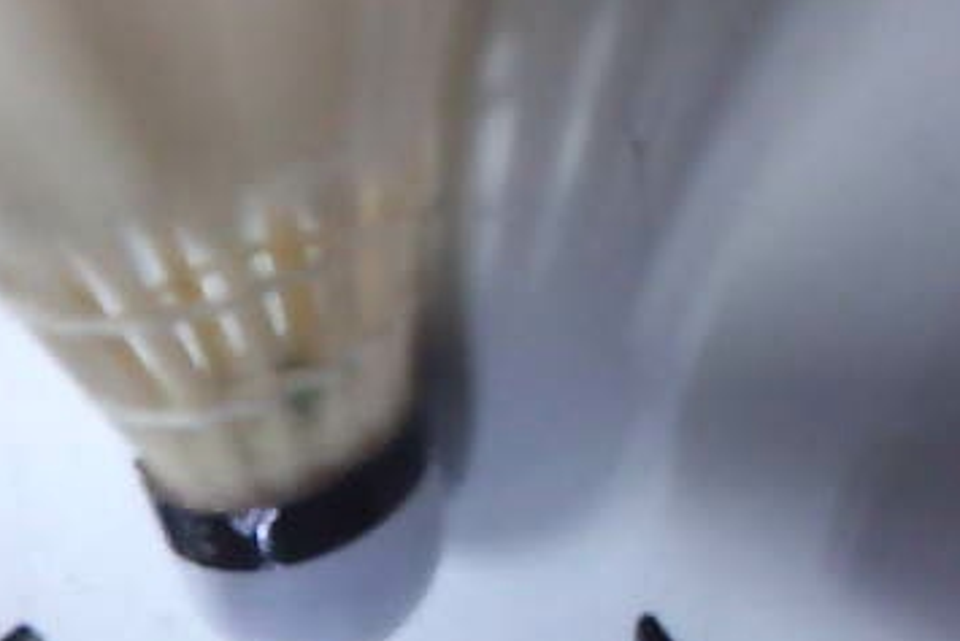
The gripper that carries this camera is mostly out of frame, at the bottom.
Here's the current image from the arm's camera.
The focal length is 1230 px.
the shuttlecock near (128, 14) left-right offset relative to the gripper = Left 0.7 in.
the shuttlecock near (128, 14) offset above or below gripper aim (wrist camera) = Up 1.7 in.
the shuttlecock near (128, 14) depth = 3.7 in.
